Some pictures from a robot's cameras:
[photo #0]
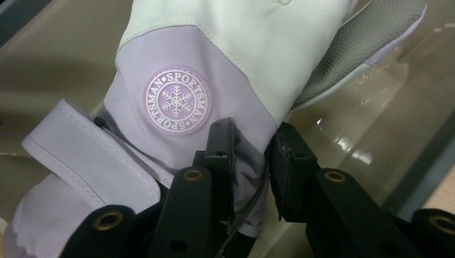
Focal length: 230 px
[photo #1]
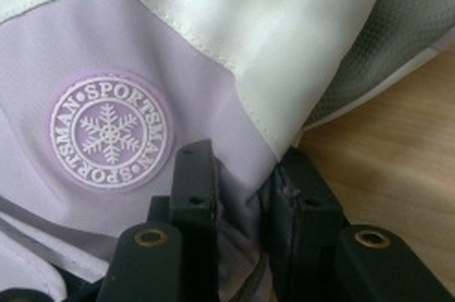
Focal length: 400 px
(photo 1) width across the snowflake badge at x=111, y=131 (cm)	2.6
